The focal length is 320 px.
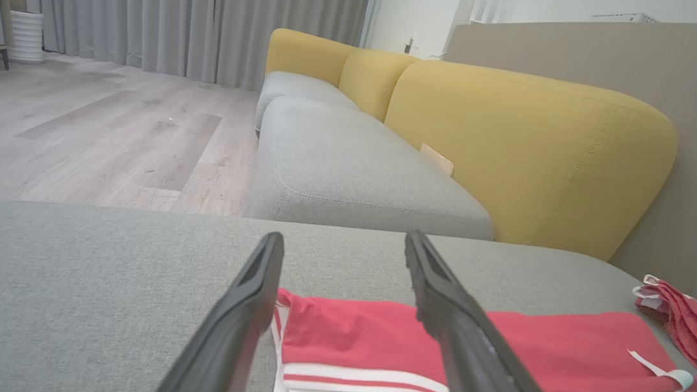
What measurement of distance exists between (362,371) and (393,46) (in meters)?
2.721

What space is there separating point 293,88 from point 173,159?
0.814 metres

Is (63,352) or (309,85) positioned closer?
(63,352)

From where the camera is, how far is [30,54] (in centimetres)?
229.5

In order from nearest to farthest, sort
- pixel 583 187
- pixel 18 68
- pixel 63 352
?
1. pixel 63 352
2. pixel 583 187
3. pixel 18 68

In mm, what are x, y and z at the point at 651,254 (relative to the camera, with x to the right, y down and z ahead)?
(736, 140, 740)

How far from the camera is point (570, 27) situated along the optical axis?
42.24 inches

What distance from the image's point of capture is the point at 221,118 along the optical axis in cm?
219.0

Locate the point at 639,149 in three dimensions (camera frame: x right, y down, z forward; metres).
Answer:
(0.612, -0.099, 0.656)

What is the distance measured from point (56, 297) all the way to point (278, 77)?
2.216 m

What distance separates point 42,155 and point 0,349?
4.486 feet

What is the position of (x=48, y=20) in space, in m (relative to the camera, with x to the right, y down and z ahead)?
(-2.812, -1.660, 2.816)

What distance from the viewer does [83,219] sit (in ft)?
1.102

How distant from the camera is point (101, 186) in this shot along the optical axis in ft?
3.457

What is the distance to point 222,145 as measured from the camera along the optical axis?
1.718 meters

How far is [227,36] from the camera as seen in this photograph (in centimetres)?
323.3

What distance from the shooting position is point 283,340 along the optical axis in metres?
0.215

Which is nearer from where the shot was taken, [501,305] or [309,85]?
[501,305]

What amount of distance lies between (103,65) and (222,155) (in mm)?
2341

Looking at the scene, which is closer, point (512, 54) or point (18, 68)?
point (512, 54)

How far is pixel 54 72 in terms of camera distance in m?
2.248

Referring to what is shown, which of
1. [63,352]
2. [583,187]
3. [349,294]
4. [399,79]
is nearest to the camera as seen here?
[63,352]

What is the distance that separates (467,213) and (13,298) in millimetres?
756
